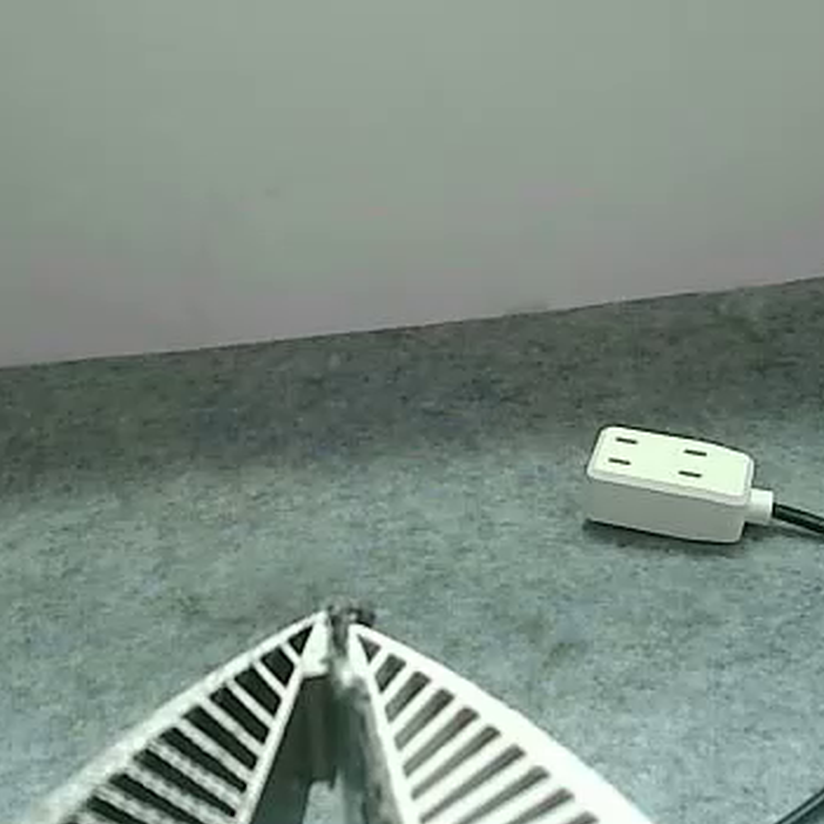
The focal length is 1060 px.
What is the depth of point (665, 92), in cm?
41.3
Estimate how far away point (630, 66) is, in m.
0.408
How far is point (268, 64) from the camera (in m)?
0.409
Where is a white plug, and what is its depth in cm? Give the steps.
Position in the image: (653, 482)
Edges: (587, 469), (771, 506)
Span in the image = sqrt((771 - 587)^2 + (506 - 469)^2) = 188 px
Actual span: about 5.6 cm
Depth = focal length * actual span / span in the image = 1060 * 5.6 / 188 = 31.6 cm
